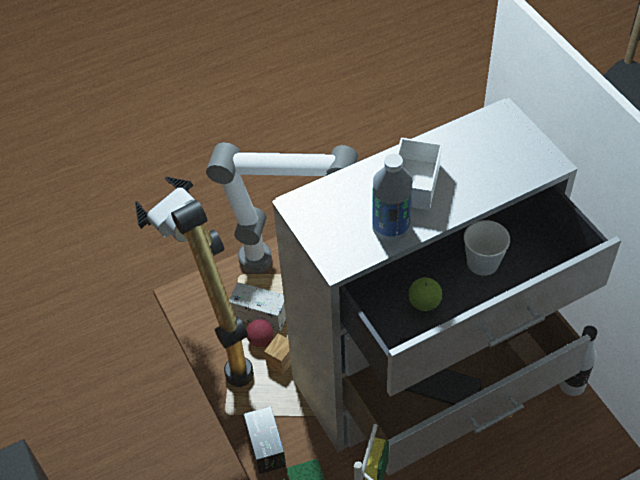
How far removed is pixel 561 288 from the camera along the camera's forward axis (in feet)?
5.798

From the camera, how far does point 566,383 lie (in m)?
2.251

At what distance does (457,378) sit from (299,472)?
0.403 m

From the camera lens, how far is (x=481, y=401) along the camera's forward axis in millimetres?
1944

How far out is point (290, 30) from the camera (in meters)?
4.182

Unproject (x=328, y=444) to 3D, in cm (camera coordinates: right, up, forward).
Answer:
(1.9, -46.1, 222.2)

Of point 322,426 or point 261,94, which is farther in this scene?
point 261,94

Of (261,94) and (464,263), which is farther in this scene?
(261,94)

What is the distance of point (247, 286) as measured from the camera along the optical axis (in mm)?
2399

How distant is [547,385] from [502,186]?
498 millimetres

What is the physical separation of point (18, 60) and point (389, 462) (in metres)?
2.860

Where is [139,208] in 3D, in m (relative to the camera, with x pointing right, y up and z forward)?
(-0.401, 0.070, 2.190)

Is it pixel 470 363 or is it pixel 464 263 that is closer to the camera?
pixel 464 263

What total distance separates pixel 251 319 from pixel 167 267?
3.633ft

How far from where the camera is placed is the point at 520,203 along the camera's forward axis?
1936 mm

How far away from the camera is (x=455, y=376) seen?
6.894ft

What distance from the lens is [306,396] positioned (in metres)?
2.264

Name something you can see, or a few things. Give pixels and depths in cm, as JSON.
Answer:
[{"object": "block", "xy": [278, 354], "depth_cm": 229.2}, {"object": "box", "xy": [524, 350], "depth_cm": 209.2}]
